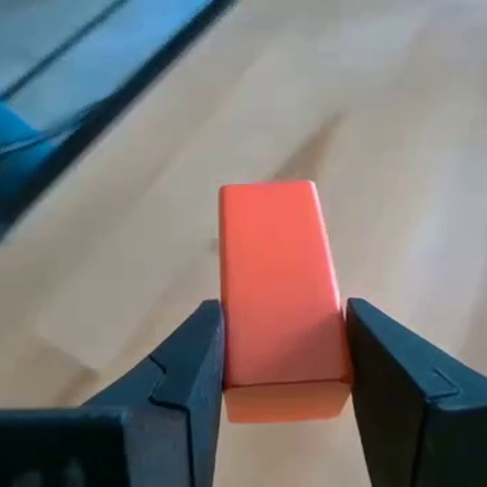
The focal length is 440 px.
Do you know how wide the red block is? 2.9 cm
